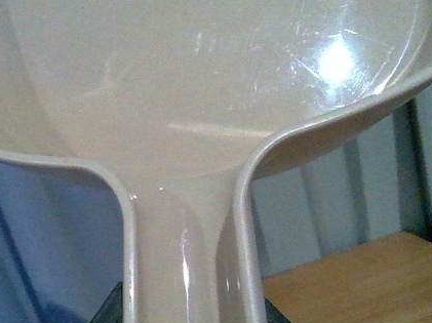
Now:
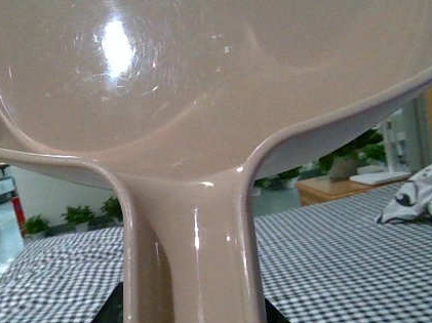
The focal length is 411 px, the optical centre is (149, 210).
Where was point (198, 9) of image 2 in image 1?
out of view
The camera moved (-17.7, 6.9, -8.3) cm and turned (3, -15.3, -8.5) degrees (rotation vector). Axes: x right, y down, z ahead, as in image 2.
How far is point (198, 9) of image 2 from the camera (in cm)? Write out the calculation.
Match in image 1: out of view, so can't triangulate
Estimated depth ≈ 18.2 cm
